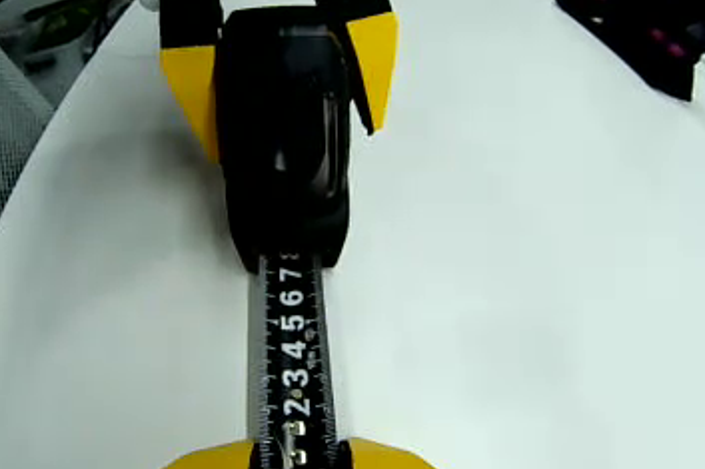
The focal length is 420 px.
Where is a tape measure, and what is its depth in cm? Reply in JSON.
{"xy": [298, 442], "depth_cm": 11.3}
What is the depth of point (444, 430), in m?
0.125
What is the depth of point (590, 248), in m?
0.168
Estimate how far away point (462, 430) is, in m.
0.125
